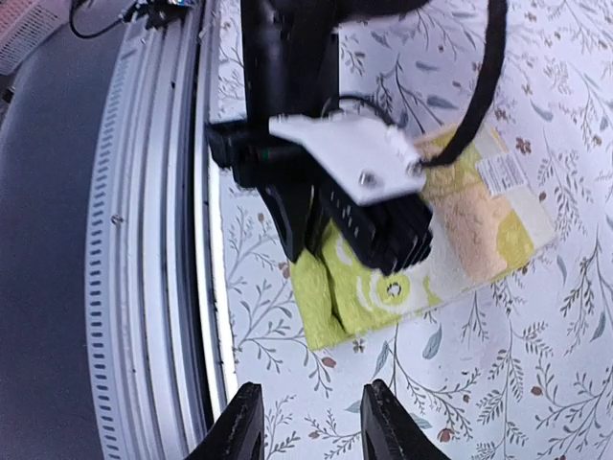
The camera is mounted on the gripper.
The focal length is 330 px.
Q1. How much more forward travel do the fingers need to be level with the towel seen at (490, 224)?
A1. 13.6 centimetres

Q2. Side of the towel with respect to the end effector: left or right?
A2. right

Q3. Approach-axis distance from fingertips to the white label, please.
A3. 15.8 centimetres

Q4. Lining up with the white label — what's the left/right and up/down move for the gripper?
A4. 15.1 centimetres to the right / 3.1 centimetres up

